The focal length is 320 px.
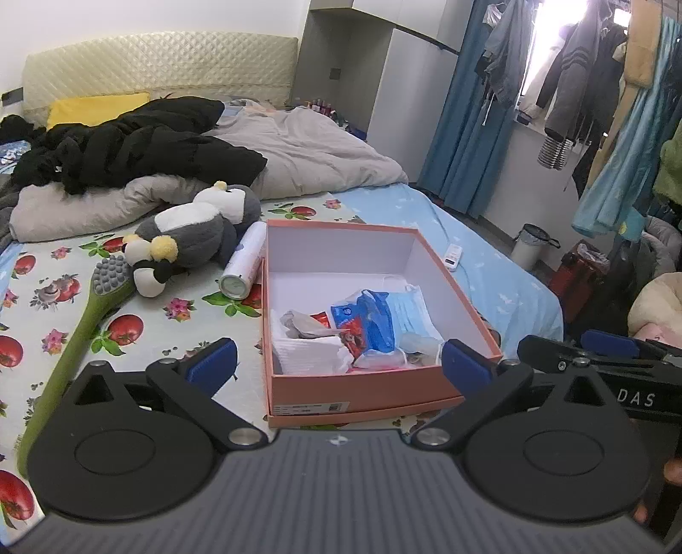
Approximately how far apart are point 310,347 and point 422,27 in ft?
7.220

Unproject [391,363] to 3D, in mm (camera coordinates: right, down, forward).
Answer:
(76, 142, 462)

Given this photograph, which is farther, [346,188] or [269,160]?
[346,188]

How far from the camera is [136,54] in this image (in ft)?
4.034

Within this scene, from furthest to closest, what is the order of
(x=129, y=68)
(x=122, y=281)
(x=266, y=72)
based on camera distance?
(x=266, y=72)
(x=129, y=68)
(x=122, y=281)

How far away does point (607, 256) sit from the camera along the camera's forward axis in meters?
1.450

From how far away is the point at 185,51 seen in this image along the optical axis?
1.393 meters

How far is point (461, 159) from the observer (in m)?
2.287

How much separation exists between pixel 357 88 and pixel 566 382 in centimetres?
231.4

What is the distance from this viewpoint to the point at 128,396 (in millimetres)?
63

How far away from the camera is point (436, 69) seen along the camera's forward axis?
1.963m

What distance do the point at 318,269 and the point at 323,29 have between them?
199.8cm

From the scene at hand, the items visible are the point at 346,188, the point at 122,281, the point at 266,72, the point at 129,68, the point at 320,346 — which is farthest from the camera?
the point at 266,72

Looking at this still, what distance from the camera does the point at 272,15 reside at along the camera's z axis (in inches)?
62.11

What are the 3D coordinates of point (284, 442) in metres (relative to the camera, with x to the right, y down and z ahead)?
(-0.011, 0.035, 0.056)

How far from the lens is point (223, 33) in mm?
1448

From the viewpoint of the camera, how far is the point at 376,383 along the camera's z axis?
344mm

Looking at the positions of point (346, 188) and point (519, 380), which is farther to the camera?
point (346, 188)

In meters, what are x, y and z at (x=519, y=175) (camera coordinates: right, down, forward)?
(1.354, -0.705, 2.075)

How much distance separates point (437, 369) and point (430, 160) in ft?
8.062

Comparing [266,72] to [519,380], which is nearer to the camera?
[519,380]

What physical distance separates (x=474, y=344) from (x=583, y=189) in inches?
48.18

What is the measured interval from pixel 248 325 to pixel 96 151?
0.607 m
